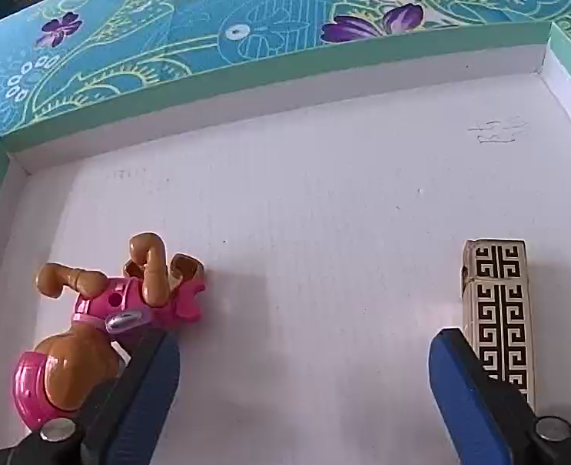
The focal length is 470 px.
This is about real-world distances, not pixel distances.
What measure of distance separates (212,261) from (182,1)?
8.16 inches

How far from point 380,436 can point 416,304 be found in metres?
0.047

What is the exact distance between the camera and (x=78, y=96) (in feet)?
0.868

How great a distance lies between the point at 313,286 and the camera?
0.555 feet

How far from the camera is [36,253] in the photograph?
0.204 meters

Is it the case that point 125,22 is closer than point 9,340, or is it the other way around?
point 9,340

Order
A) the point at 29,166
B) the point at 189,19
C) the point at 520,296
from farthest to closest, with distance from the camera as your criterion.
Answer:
the point at 189,19, the point at 29,166, the point at 520,296

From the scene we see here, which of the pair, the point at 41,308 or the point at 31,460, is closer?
the point at 31,460

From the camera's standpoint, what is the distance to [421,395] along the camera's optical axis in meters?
0.140

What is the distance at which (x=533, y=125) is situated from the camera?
189 millimetres

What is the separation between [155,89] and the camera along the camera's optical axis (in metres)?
0.207

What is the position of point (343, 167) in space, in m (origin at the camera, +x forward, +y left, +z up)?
(0.196, -0.024, 0.027)

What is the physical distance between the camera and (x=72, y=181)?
0.739ft

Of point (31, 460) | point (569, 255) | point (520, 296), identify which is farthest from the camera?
point (569, 255)

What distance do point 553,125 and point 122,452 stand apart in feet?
0.685

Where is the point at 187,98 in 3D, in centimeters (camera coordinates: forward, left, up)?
(21.2, 4.7, 6.2)

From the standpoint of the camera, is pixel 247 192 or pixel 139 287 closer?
pixel 139 287

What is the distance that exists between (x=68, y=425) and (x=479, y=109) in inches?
7.95

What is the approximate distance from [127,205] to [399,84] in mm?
139

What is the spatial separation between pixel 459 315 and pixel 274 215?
0.082m

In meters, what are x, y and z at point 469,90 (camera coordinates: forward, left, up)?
(0.206, -0.088, 0.068)

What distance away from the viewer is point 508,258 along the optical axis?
0.464 ft

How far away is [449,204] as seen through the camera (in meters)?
0.176
